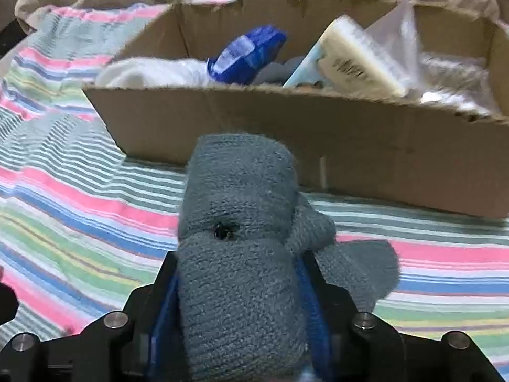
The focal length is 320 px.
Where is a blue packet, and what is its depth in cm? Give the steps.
Location: (257, 48)
Endpoints: (234, 39), (259, 70)
Apparent size = √((259 − 234)² + (70 − 39)²) = 40 px
True size ≈ 2.4 cm
Distance from the camera = focal length × true size / apparent size = 320 × 2.4 / 40 = 19.2 cm
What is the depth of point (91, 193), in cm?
21.1
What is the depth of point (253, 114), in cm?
14.2
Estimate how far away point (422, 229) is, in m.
0.15
